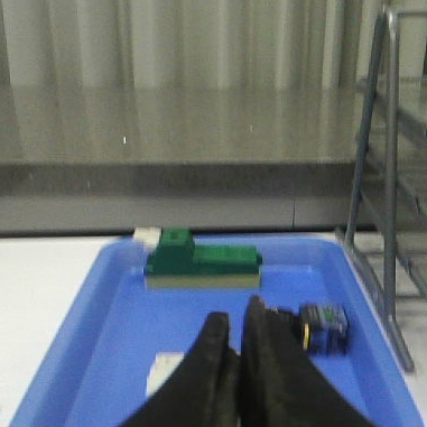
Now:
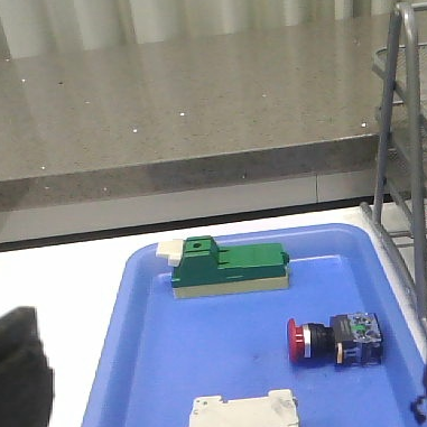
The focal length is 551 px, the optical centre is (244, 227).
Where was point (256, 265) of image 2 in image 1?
[230, 260]
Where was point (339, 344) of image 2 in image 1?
[306, 327]
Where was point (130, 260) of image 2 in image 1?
[104, 248]
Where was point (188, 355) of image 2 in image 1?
[153, 334]
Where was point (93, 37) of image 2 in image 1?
[93, 75]
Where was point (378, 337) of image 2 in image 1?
[344, 325]
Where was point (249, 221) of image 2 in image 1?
[225, 234]
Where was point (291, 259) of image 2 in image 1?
[264, 264]
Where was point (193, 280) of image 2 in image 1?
[166, 270]
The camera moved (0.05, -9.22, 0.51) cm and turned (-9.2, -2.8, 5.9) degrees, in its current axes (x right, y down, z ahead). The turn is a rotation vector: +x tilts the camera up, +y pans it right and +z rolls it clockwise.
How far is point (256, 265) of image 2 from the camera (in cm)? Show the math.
In image 1: (230, 260)
Lens distortion: small
Without the rotation = (230, 260) rotated by (9.2, 2.8, -5.9) degrees = (256, 171)
Parallax in y = 171 - 265 = -94 px
Pixels from centre = 171 - 227 = -56 px
Depth = (focal length × move down - pixels from centre × move ahead) / parallax = (551 × (-9.22) - (-56) × 0.51) / (-94) = (-5080.22 - (-28.56)) / (-94) = -5051.66 / (-94) = 53.7 cm
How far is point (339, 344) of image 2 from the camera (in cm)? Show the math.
In image 1: (306, 327)
Lens distortion: small
Without the rotation = (306, 327) rotated by (9.2, 2.8, -5.9) degrees = (338, 230)
Parallax in y = 230 - 344 = -114 px
Pixels from centre = 230 - 227 = 3 px
Depth = (focal length × move down - pixels from centre × move ahead) / parallax = (551 × (-9.22) - 3 × 0.51) / (-114) = (-5080.22 - 1.53) / (-114) = -5081.75 / (-114) = 44.6 cm
